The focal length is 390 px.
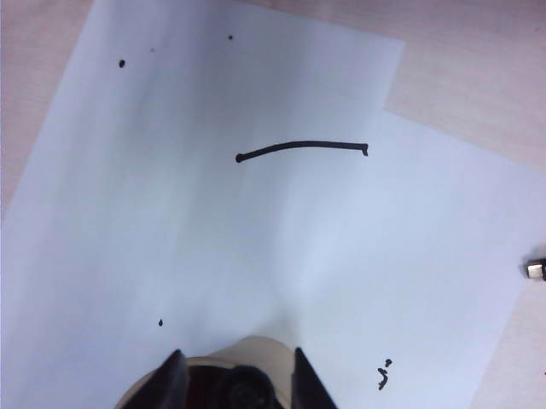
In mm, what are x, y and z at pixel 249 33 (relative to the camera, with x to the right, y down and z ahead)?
(-18, -108, 249)

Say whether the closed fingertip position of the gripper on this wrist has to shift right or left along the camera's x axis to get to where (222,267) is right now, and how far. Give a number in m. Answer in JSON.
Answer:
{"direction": "left", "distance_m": 0.024}

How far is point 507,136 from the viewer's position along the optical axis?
21.6cm

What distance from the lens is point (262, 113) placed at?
9.46 inches

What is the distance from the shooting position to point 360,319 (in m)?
0.215

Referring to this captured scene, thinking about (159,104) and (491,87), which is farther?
(159,104)

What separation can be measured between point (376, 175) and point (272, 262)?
0.259 ft

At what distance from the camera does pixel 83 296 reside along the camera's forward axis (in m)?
0.243

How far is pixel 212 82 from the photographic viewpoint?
0.248 meters

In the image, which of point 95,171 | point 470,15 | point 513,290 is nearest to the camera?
point 513,290

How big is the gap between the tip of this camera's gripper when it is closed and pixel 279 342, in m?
0.132

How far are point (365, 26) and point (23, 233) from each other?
10.02 inches

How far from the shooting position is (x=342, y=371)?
213 mm

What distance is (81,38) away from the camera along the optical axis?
26.7cm

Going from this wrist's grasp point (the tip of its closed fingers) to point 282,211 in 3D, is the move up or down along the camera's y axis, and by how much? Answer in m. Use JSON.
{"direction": "up", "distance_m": 0.032}

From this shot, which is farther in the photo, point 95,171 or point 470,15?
point 95,171

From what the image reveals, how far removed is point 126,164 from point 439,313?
0.678 feet

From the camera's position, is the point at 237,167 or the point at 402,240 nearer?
the point at 402,240

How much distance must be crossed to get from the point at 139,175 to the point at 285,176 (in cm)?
9.4

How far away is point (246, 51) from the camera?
0.247 m

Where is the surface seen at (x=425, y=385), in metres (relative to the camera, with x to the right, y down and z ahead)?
(0.078, 0.096, 0.206)

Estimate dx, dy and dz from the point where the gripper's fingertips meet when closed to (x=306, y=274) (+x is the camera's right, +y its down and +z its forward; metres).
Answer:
(0.025, 0.004, 0.127)

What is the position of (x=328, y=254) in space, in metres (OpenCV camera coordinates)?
(0.029, 0.029, 0.223)

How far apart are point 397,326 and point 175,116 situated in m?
0.184

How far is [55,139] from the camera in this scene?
0.260m

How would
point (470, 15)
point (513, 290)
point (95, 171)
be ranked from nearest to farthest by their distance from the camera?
point (513, 290) < point (470, 15) < point (95, 171)

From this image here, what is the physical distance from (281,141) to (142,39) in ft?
0.394
